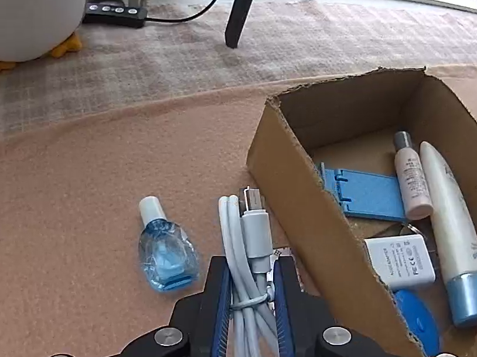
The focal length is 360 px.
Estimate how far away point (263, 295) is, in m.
0.121
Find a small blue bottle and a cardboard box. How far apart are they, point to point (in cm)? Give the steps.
Small blue bottle: pixel (169, 264), depth ≈ 17.8 cm
Cardboard box: pixel (345, 121), depth ≈ 25.8 cm
Difference in the image plane ≈ 14.0 cm
Depth difference = 25.8 - 17.8 = 8.0 cm
Distance = sqrt(difference in the image plane^2 + depth difference^2) = sqrt(14.0^2 + 8.0^2) = 16.1 cm
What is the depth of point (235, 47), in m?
0.327
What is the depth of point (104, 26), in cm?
30.9
